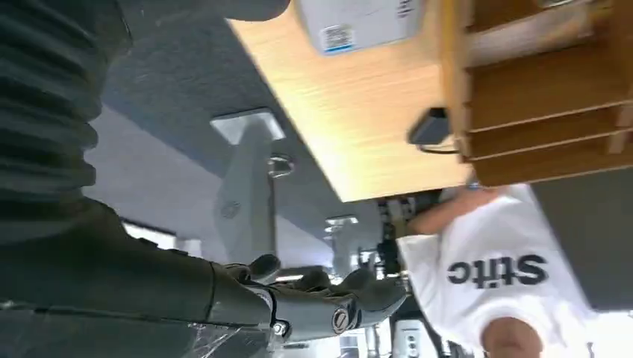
camera depth of pixel 492,176 - 26.5 cm
true distance pixel 492,176 to pixel 496,178 - 0.4 cm
pixel 496,178 depth value - 26.3 cm
depth of pixel 525,174 - 25.6 cm
